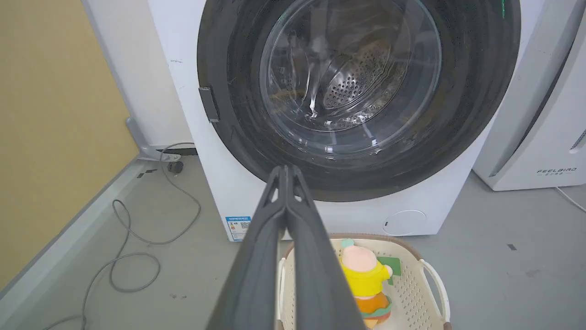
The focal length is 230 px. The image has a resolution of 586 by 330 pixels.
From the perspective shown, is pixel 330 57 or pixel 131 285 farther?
pixel 131 285

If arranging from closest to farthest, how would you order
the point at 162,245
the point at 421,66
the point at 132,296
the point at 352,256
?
the point at 421,66 < the point at 352,256 < the point at 132,296 < the point at 162,245

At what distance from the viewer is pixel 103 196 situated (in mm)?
868

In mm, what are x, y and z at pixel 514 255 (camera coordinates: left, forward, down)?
(-632, 595, 271)

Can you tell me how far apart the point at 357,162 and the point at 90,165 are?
93.0 centimetres

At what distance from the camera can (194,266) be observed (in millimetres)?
651

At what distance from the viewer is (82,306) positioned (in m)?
0.569

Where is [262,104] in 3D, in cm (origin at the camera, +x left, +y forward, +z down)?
(5.4, 42.7, -10.3)

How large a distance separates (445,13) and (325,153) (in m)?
0.302

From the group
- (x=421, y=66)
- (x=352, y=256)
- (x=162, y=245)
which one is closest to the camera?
(x=421, y=66)

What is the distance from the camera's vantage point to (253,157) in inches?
17.53

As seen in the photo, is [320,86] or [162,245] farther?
[162,245]

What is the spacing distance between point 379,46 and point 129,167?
1.115 metres

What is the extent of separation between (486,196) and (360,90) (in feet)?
2.325

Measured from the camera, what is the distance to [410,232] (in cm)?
62.9

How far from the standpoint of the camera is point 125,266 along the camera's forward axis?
66.3cm

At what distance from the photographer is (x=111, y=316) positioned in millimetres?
549

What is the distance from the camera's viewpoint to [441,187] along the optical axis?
1.730ft

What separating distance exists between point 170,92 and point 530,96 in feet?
4.119

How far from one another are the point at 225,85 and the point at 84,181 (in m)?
0.769

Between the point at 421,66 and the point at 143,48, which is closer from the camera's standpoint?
the point at 421,66

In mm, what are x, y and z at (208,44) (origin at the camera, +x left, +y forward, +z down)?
(124, 337, -173)

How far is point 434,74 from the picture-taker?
0.374 m
